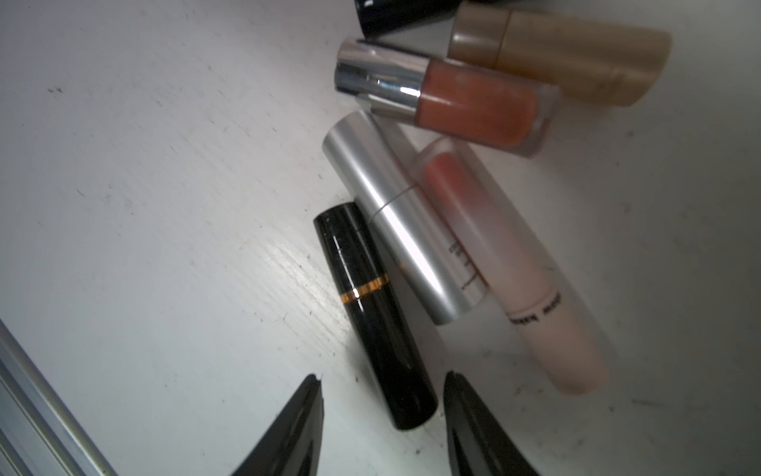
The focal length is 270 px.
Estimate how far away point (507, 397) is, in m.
0.104
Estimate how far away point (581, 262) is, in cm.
9.9
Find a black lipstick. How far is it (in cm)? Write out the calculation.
Position in the image: (370, 313)
Edge pixels: (353, 326), (400, 307)
Size in the image = sqrt((400 - 353)^2 + (326 - 307)^2) = 51 px
Real size ≈ 1.9 cm
Depth = focal length * real size / size in the image = 270 * 1.9 / 51 = 10.1 cm
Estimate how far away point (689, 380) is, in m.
0.094
